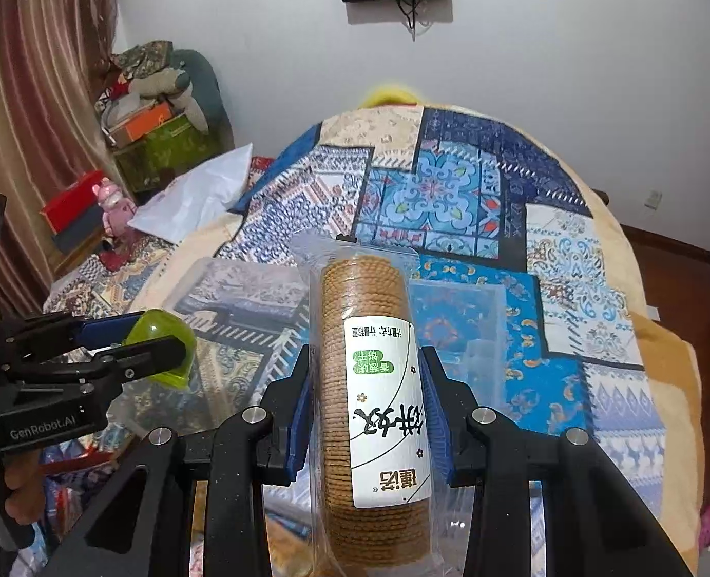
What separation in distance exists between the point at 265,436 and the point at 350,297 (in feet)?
0.179

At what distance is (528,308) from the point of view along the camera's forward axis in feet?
0.886

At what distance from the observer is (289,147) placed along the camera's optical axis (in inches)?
24.85

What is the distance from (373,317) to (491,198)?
370mm

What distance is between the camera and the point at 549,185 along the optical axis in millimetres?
407

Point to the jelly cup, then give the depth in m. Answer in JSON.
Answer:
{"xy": [159, 326], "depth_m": 0.161}

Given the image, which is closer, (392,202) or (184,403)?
(184,403)

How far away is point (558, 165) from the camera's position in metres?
0.459

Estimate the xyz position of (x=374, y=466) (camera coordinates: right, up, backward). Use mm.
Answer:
(5, -51, -80)

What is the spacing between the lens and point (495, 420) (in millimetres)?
74

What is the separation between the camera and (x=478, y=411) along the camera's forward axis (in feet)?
0.256

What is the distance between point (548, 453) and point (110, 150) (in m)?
1.936

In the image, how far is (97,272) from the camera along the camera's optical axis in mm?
674

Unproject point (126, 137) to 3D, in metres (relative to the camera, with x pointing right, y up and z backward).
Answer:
(-1.074, 0.685, -1.067)

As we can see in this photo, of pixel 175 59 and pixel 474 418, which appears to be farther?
pixel 175 59

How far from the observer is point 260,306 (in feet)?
1.044

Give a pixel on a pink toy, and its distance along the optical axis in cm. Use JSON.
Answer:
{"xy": [113, 210], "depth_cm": 80.4}

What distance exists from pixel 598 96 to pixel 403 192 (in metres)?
1.139
